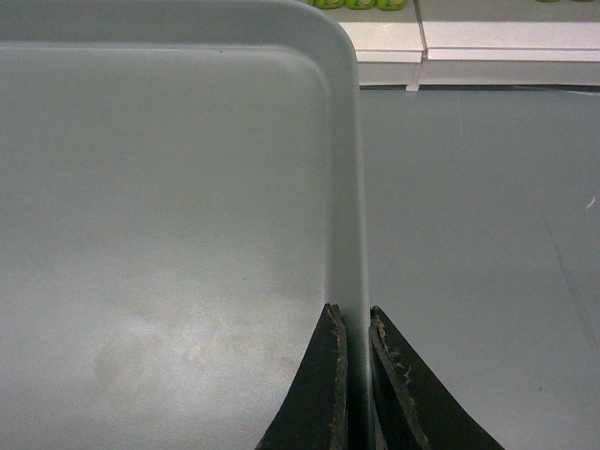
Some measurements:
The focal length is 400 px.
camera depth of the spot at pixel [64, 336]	10.3 centimetres
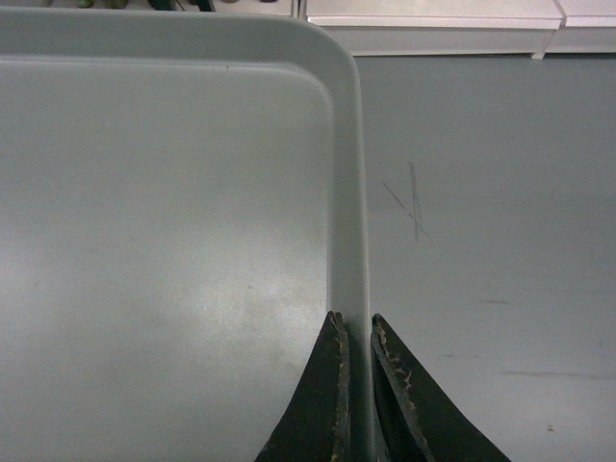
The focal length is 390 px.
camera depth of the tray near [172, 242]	11.6 centimetres
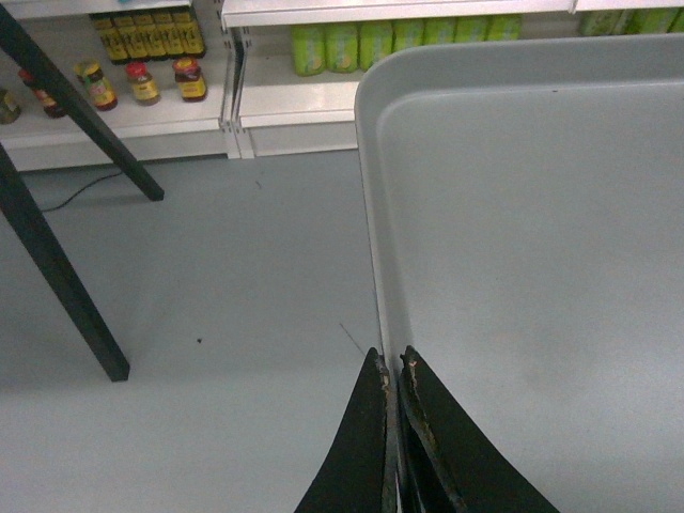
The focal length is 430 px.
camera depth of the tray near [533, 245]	13.0 centimetres
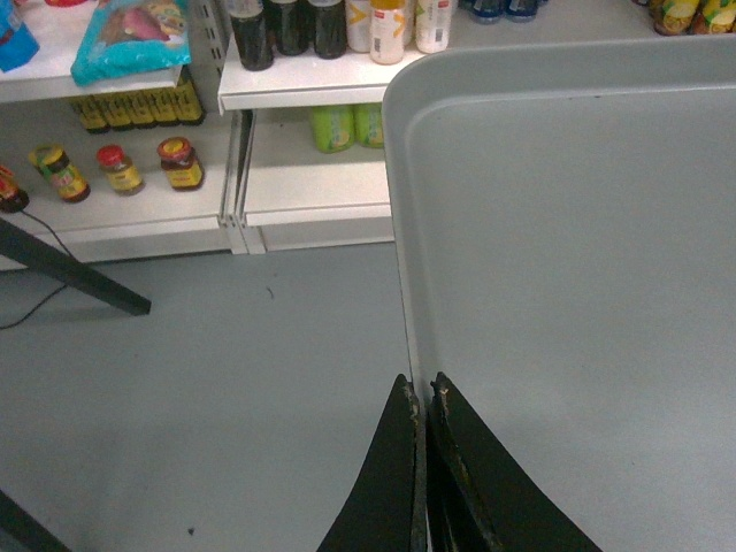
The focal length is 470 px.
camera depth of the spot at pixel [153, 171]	112.0 centimetres
